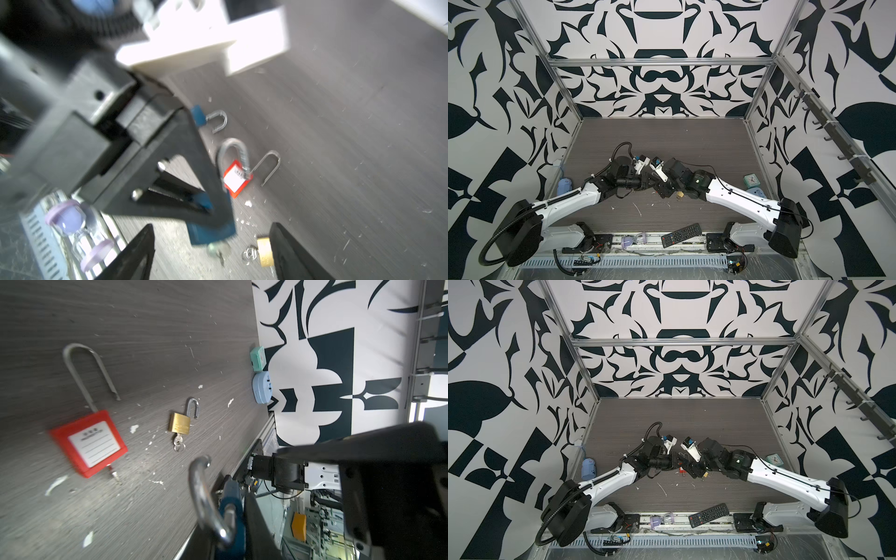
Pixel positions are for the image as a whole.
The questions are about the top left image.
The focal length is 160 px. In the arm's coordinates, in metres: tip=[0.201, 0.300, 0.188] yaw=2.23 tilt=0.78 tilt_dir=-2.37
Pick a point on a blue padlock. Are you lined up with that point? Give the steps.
Blue padlock: at (210, 234)
Spot straight below the gripper: (214, 226)
Gap right in the picture ≈ -0.004 m
Gap up in the picture ≈ -0.007 m
Picture right, in the arm's axes = (cos(yaw), sin(yaw)) = (cos(2.23), sin(2.23)) = (-0.612, 0.790)
Picture up, in the arm's axes = (-sin(yaw), cos(yaw)) = (-0.790, -0.612)
Move = gap right × picture right + gap up × picture up = -0.004 × (-0.612, 0.790) + (-0.007) × (-0.790, -0.612) = (0.008, 0.001) m
New position = tip + move = (0.201, 0.300) + (0.008, 0.001) = (0.209, 0.301) m
Distance to move = √(0.008² + 0.001²) = 0.008 m
Lined up (within 0.02 m)? 0.008 < 0.02, so yes
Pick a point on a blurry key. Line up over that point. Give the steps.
Blurry key: at (214, 248)
Spot straight below the gripper: (214, 226)
Gap right in the picture ≈ -0.014 m
Gap up in the picture ≈ -0.057 m
Picture right, in the arm's axes = (cos(yaw), sin(yaw)) = (cos(2.23), sin(2.23)) = (-0.612, 0.790)
Picture up, in the arm's axes = (-sin(yaw), cos(yaw)) = (-0.790, -0.612)
Move = gap right × picture right + gap up × picture up = -0.014 × (-0.612, 0.790) + (-0.057) × (-0.790, -0.612) = (0.054, 0.024) m
New position = tip + move = (0.201, 0.300) + (0.054, 0.024) = (0.255, 0.324) m
Distance to move = √(0.054² + 0.024²) = 0.059 m
Already lined up (within 0.02 m)? 0.059 ≥ 0.02, so no
